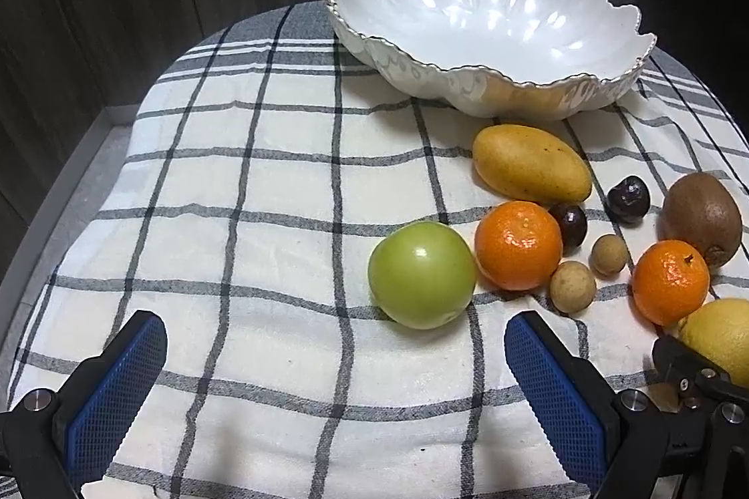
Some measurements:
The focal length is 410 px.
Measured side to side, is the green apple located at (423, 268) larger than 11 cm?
no
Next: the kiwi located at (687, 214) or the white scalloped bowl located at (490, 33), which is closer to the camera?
The kiwi sits closer.
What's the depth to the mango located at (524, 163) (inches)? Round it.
It's about 8 in away.
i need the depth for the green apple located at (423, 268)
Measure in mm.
160 mm from the camera.
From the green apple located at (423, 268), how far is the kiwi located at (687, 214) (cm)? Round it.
About 17 cm, straight-line.
